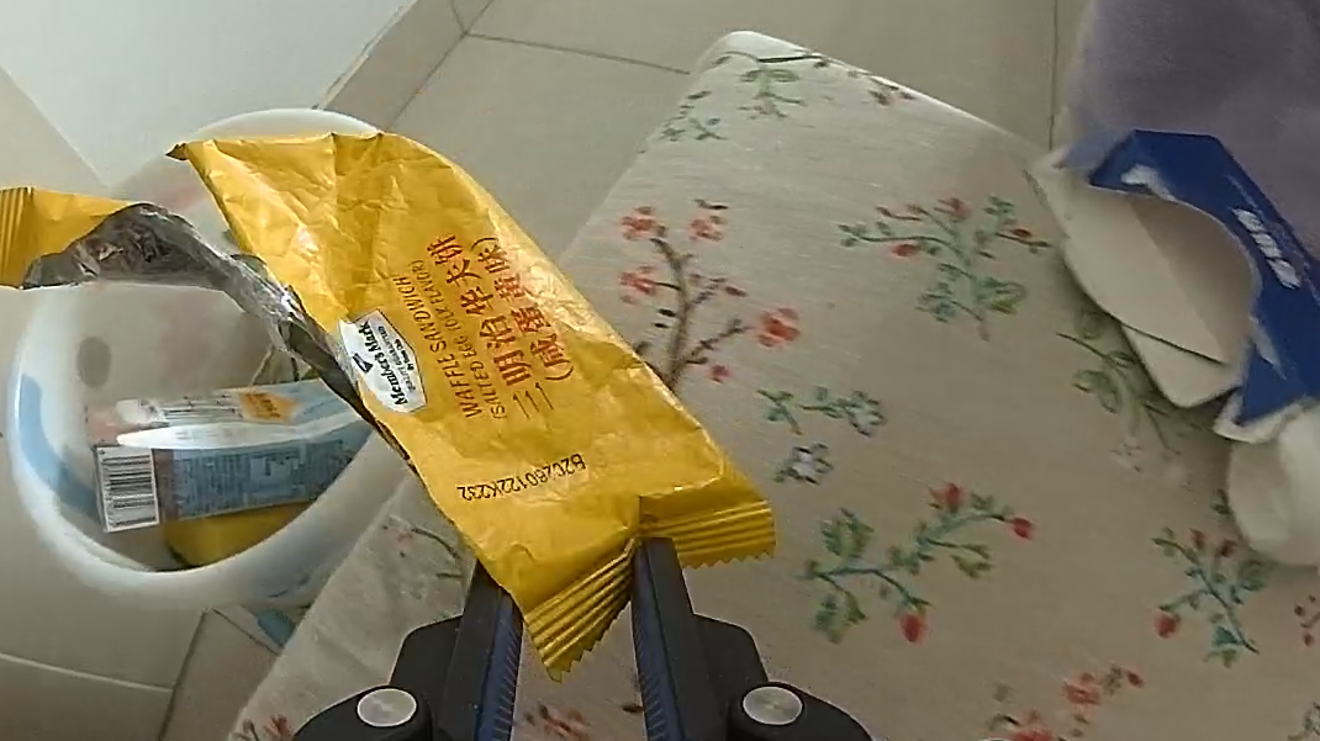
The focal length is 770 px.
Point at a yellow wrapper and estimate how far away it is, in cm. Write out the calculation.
Location: (536, 429)
Endpoints: (376, 419), (567, 281)
Size in the image = √((567 − 376)² + (419 − 281)²) = 236 px
Real size ≈ 4.0 cm
Distance = focal length × real size / size in the image = 770 × 4.0 / 236 = 13.1 cm
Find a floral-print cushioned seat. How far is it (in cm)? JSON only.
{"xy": [1008, 546], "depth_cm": 15.0}
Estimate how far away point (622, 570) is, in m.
0.114
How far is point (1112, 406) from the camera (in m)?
0.157
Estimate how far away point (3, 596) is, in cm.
33.4
